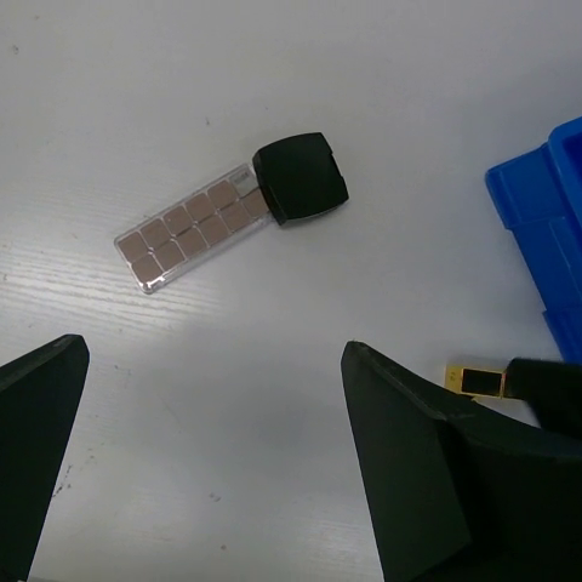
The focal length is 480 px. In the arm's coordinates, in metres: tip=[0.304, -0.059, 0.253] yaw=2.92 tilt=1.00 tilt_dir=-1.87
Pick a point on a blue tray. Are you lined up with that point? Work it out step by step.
Blue tray: pixel (554, 194)
Where the gripper would land if lowered straight down: (189, 348)
Offset right in the image ≈ 0.270 m
Offset up in the image ≈ 0.116 m
Image right, in the arm's axes = (cos(yaw), sin(yaw)) = (cos(2.92), sin(2.92)) = (-0.976, 0.220)
Image up, in the arm's axes = (-sin(yaw), cos(yaw)) = (-0.220, -0.976)
Move = offset right · image right + offset up · image up = 0.270 · (-0.976, 0.220) + 0.116 · (-0.220, -0.976) = (-0.289, -0.054) m
New position = tip + move = (0.304, -0.059) + (-0.289, -0.054) = (0.015, -0.113) m
Length of the move = √((-0.289)² + (-0.054)²) = 0.294 m
Lined up (within 0.02 m)? 0.294 ≥ 0.02, so no
